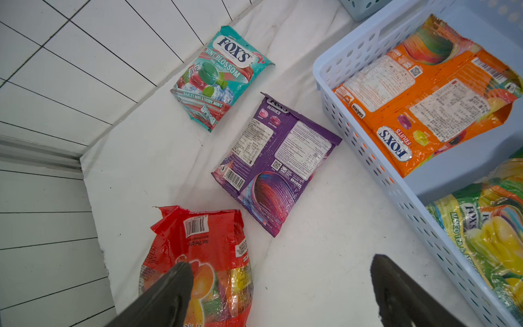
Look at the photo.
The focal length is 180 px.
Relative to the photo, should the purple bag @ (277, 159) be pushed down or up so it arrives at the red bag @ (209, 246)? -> Down
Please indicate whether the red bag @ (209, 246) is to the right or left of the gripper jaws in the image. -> Left
